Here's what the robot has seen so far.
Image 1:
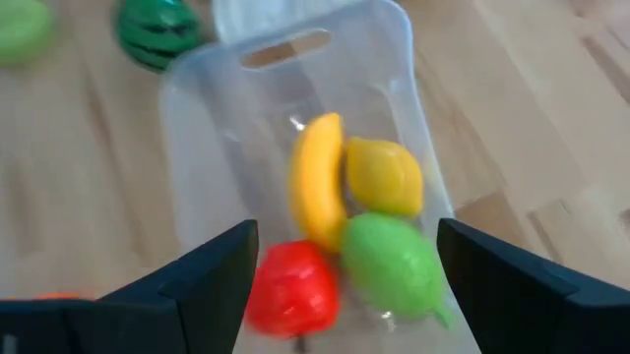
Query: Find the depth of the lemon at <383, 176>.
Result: 0.185 m
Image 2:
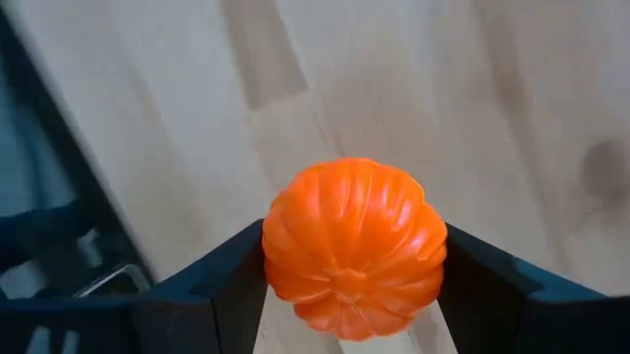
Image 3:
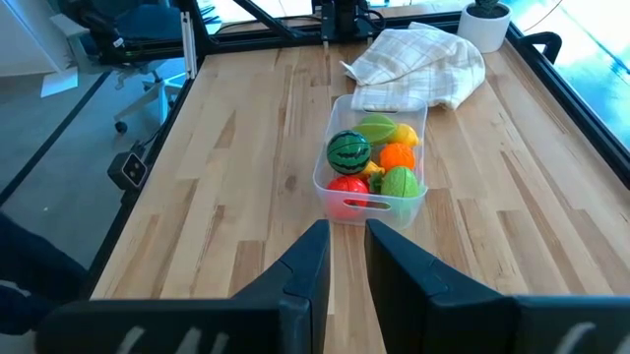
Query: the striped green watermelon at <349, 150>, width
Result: 0.058 m
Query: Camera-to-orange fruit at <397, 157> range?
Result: 0.449 m
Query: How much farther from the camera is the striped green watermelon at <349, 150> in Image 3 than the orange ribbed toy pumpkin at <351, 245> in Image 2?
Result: 0.333 m
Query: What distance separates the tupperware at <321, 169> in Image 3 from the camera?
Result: 0.463 m
